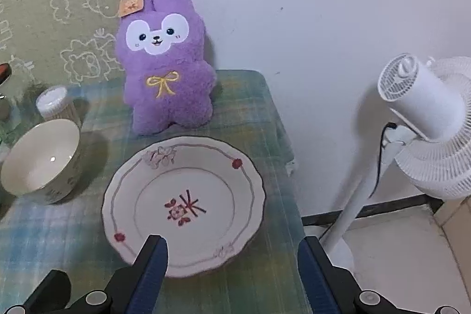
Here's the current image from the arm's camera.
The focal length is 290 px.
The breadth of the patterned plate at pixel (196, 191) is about 17.6 cm.
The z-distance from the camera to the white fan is 38.8 cm.
